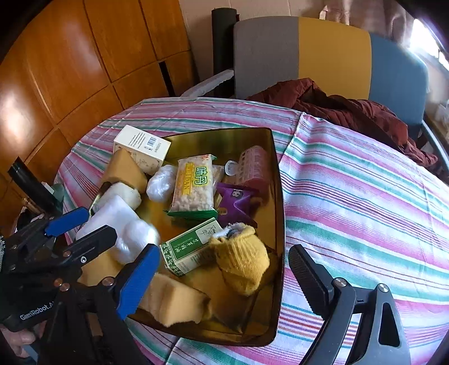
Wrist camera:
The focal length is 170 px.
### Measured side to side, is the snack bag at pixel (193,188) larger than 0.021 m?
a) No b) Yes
b

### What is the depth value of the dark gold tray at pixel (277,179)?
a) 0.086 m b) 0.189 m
b

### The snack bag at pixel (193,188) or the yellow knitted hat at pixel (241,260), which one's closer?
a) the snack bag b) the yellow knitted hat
b

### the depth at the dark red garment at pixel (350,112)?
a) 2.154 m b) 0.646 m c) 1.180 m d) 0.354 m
d

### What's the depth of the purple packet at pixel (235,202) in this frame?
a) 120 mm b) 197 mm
b

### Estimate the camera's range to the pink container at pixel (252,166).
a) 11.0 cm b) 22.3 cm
b

